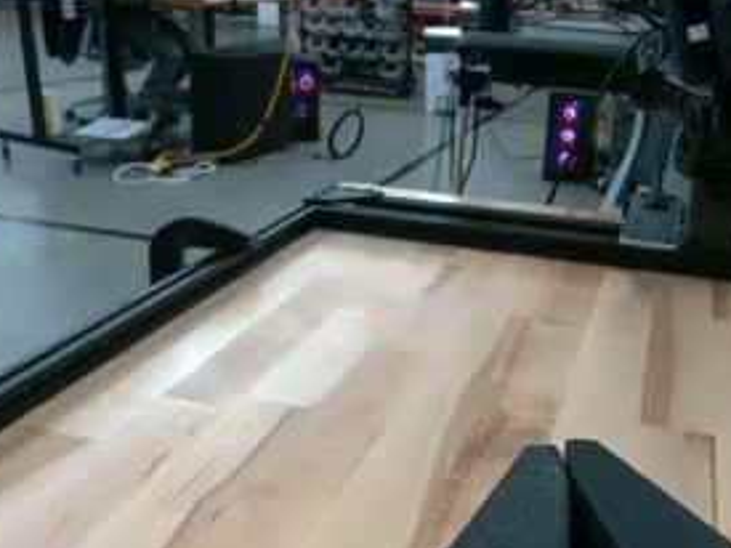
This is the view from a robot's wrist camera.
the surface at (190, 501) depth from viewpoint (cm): 40.6
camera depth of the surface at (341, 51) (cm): 520.1
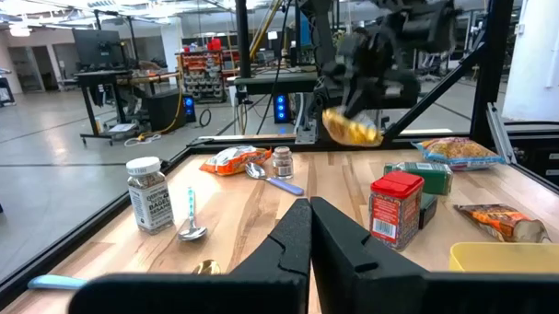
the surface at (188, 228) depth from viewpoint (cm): 45.3
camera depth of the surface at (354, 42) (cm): 48.3
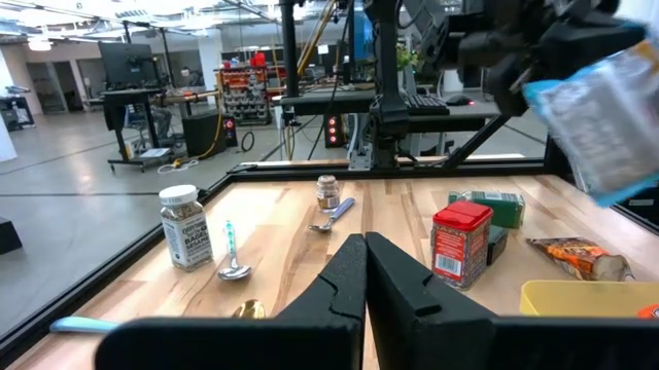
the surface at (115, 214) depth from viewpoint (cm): 288.5
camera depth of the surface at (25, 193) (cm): 354.7
